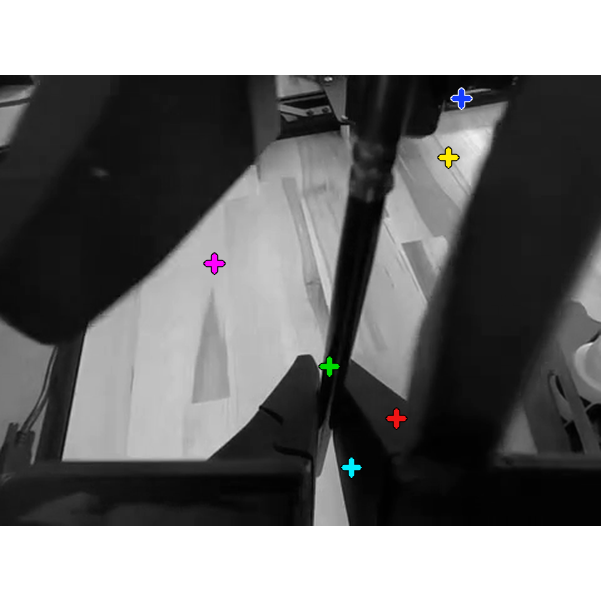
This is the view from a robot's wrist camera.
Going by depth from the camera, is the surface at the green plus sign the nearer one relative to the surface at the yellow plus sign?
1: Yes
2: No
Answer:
1: Yes
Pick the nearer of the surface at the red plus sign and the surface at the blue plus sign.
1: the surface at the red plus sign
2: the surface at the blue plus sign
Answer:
1: the surface at the red plus sign
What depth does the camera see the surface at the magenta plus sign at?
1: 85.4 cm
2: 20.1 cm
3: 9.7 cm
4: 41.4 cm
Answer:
4: 41.4 cm
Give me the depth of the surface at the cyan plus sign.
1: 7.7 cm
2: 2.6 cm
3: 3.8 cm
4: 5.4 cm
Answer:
1: 7.7 cm
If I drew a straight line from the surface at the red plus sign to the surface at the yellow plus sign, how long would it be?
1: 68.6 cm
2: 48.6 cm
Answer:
2: 48.6 cm
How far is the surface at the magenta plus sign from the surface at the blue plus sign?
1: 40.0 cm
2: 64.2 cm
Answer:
1: 40.0 cm
